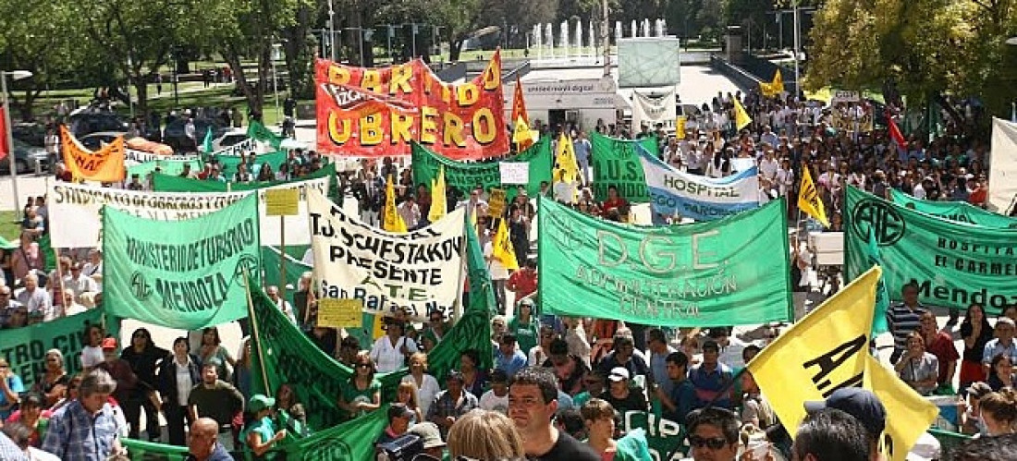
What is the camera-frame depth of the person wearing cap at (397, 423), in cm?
918.8
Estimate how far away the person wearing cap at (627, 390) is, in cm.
950.0
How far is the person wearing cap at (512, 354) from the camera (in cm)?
1110.9
